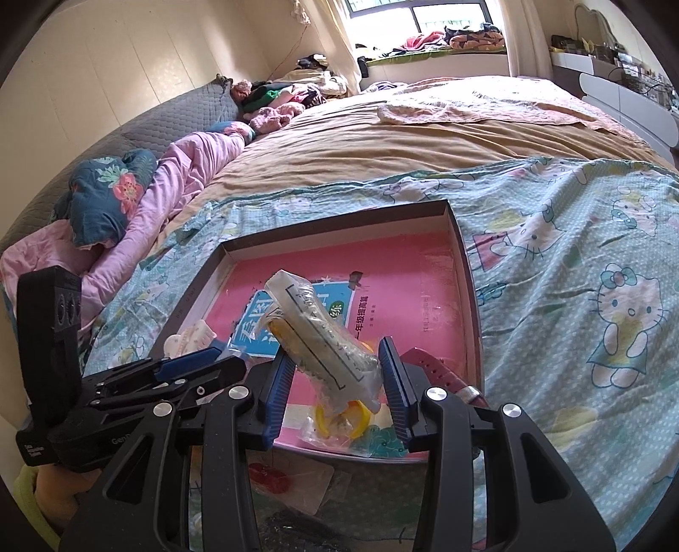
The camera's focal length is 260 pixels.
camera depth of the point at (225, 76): 1.552 m
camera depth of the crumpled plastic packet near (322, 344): 0.108 m
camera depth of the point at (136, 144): 1.057 m
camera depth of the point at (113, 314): 0.409 m
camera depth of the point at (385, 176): 0.394 m
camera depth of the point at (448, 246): 0.237 m
